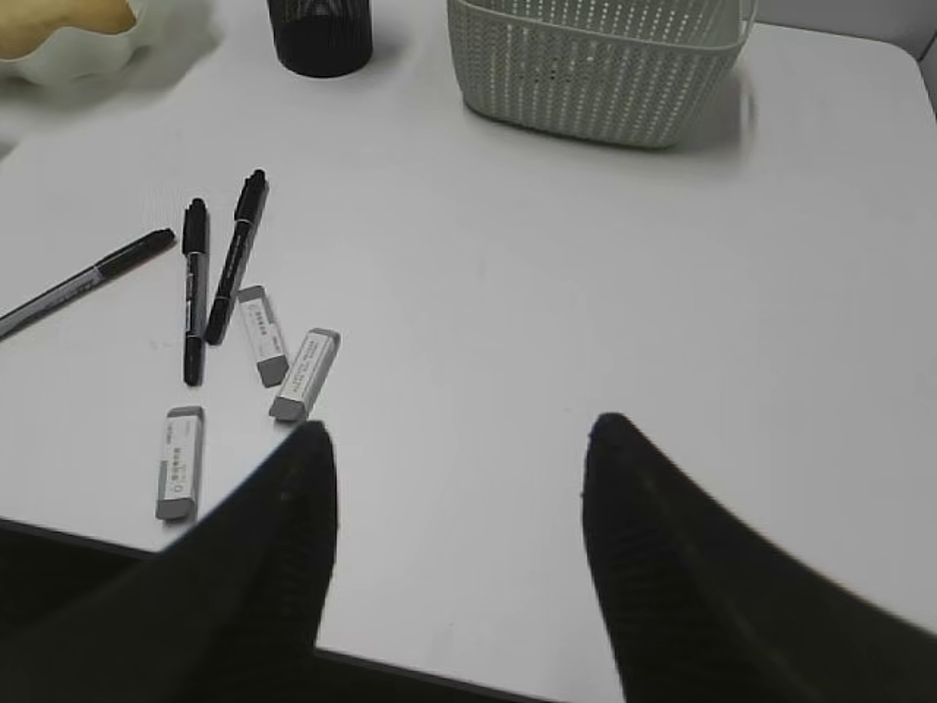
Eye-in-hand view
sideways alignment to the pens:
127 millimeters to the left.
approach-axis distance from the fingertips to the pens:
302 millimeters.
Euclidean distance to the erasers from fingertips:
260 millimeters.
